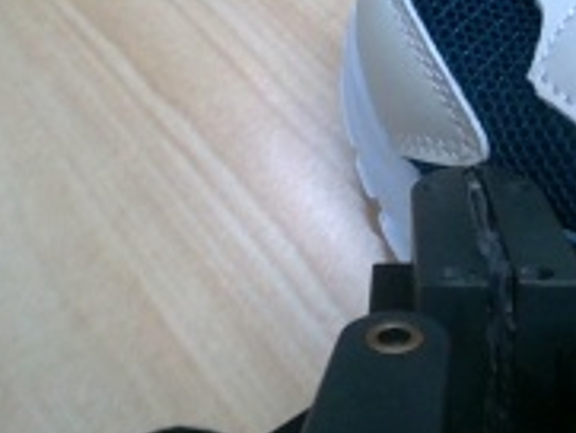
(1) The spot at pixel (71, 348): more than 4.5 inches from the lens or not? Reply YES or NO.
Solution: YES.
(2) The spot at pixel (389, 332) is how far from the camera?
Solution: 2.7 inches.
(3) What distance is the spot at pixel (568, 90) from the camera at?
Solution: 3.2 inches.
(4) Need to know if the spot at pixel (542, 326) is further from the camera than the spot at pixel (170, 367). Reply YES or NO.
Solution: NO.
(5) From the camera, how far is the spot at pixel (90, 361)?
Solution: 5.7 inches.
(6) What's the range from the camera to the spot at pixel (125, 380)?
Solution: 5.5 inches.
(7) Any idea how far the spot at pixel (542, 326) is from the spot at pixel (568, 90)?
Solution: 1.2 inches.
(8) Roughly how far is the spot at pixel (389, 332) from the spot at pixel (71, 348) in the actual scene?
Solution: 3.7 inches.
